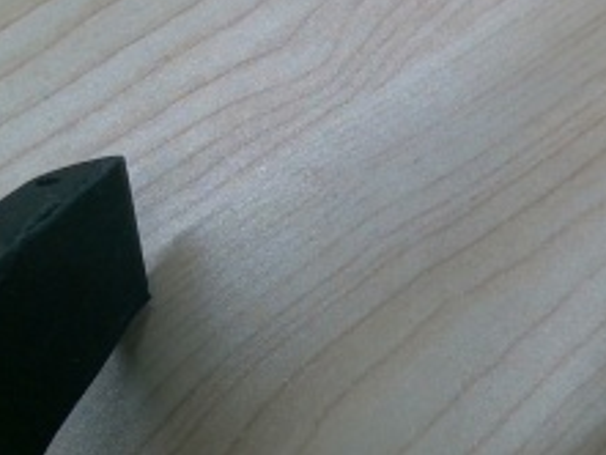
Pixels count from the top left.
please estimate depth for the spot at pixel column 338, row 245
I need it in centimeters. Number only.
9.6

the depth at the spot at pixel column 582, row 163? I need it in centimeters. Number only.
9.5

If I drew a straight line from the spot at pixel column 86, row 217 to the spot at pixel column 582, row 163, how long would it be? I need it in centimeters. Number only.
7.6

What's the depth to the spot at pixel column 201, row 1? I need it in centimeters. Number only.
11.5

